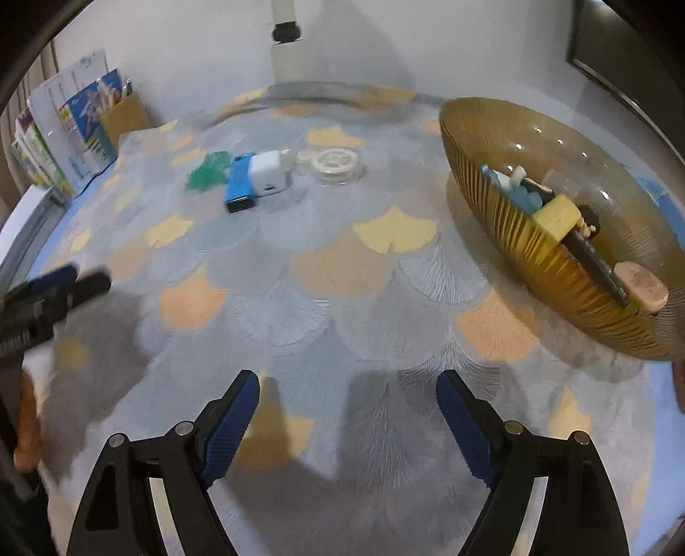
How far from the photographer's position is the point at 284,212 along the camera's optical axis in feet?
0.61

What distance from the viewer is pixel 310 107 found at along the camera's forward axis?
0.26m

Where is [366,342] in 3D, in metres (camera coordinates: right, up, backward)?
(0.011, -0.021, -0.135)

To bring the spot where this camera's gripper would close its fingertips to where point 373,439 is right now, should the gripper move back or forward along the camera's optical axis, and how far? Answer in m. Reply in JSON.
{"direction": "back", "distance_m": 0.019}

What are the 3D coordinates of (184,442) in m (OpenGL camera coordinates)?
(-0.049, -0.043, -0.061)

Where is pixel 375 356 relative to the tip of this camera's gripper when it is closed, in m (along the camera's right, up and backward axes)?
(0.014, 0.009, -0.002)

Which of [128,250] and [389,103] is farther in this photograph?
[389,103]

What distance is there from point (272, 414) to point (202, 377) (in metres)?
0.05

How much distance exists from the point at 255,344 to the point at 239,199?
118 mm

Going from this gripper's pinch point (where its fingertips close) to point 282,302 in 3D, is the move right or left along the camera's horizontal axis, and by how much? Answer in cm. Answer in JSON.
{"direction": "left", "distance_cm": 3.7}

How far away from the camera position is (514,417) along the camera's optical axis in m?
0.11

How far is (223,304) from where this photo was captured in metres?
0.15

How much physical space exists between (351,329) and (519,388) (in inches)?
3.93

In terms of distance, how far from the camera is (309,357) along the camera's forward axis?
0.13 metres

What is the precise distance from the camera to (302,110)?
25.6 cm

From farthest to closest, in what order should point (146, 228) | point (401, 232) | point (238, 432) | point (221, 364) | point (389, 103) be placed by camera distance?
point (389, 103) → point (146, 228) → point (401, 232) → point (221, 364) → point (238, 432)

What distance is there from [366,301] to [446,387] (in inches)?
2.57

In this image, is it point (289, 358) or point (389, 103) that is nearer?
point (289, 358)

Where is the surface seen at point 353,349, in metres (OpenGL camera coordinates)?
(0.004, -0.025, -0.133)

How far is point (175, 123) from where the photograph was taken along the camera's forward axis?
0.984ft

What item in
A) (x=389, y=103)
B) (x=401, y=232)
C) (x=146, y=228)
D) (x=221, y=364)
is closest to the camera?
(x=221, y=364)

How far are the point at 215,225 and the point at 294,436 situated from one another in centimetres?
16.4

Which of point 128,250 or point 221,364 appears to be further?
point 128,250

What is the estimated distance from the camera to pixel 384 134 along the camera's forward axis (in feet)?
0.80

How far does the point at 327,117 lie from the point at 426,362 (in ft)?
0.91

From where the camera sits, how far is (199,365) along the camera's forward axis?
0.13 m

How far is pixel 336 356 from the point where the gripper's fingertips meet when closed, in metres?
0.01
